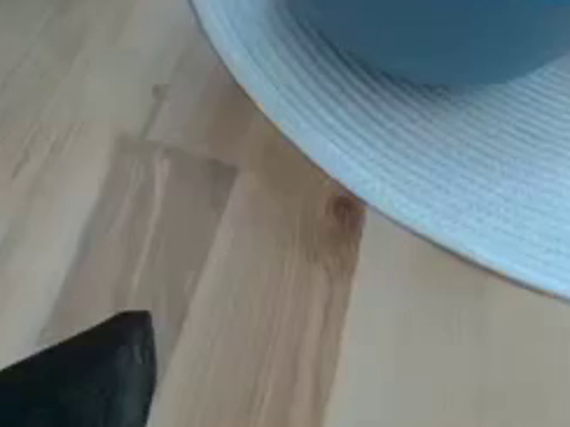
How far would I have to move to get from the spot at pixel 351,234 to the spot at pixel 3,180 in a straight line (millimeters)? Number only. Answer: 106
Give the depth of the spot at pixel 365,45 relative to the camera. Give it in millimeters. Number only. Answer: 247
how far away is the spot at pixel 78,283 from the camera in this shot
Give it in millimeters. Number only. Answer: 216
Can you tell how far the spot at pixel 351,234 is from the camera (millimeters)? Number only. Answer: 243
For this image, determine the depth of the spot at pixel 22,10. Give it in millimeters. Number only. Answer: 280
